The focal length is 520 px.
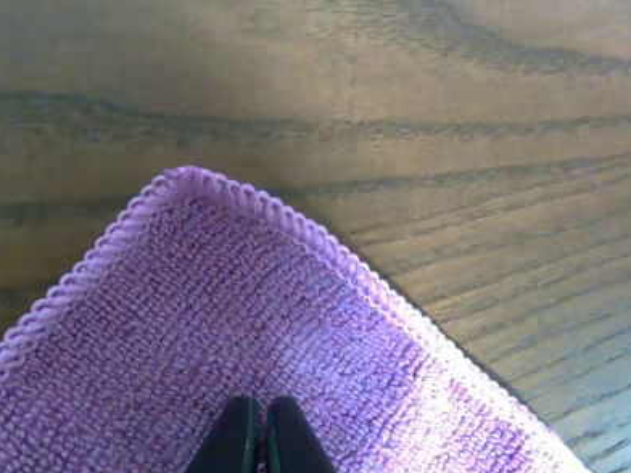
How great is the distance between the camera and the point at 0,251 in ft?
0.277

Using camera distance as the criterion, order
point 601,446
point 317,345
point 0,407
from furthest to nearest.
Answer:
point 601,446 → point 317,345 → point 0,407

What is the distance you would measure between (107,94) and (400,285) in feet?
0.238

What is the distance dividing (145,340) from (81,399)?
0.049ft

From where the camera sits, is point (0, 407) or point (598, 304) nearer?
point (0, 407)

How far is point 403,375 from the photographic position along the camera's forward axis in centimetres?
11.0

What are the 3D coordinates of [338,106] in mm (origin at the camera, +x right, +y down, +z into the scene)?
(5, -29, 117)

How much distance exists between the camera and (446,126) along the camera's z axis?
12.9 cm

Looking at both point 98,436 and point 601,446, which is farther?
point 601,446

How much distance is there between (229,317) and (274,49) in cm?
5.8

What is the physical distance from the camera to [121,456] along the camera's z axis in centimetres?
8.9

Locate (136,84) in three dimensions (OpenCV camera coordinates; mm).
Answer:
(-35, -29, 98)

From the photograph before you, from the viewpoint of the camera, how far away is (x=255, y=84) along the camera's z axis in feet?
0.357

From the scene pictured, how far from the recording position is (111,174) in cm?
9.4

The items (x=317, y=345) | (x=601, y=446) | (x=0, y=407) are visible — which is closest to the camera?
(x=0, y=407)

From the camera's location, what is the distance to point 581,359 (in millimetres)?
137

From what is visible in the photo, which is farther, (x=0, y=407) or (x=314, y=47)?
(x=314, y=47)

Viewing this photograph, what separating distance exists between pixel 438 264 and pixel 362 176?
27 millimetres

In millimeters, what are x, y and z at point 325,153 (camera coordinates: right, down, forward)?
(2, -18, 114)

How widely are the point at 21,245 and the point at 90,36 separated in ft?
0.137

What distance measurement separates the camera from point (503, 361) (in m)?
0.127

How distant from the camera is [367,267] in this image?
110 millimetres
